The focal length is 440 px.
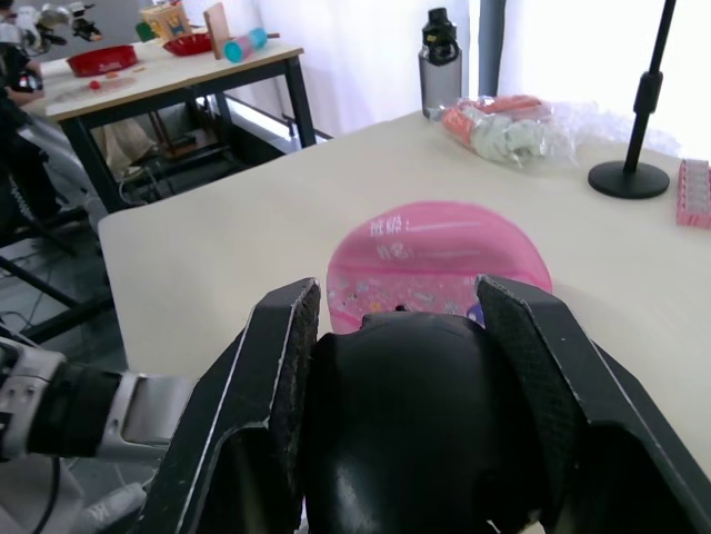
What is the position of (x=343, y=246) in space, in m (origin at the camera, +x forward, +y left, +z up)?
(0.363, 0.010, 0.014)

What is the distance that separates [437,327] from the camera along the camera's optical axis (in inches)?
3.26

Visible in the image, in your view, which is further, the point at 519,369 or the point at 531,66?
the point at 531,66

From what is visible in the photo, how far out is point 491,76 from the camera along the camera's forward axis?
977 millimetres

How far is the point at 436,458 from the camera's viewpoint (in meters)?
0.063

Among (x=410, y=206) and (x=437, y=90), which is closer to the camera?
(x=410, y=206)

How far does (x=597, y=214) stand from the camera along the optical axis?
54.2 cm

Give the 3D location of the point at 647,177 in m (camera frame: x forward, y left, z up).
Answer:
(0.571, -0.387, 0.113)

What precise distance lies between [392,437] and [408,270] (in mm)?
297

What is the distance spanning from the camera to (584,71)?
790mm

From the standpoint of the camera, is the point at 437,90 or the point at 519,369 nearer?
the point at 519,369

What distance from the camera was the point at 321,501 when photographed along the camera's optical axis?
6.4cm

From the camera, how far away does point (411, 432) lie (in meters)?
0.066

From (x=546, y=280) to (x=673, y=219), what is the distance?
1.089ft

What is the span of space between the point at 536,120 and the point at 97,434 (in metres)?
0.658

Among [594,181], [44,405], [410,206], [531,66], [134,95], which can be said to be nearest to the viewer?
[44,405]

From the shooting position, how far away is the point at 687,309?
0.403 metres

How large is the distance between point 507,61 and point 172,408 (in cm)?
94.6

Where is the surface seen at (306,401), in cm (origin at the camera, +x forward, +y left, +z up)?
(7.5, 0.9, -2.4)

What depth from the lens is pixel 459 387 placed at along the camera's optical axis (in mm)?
70

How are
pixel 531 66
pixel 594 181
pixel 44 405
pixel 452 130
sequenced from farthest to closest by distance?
1. pixel 531 66
2. pixel 452 130
3. pixel 594 181
4. pixel 44 405
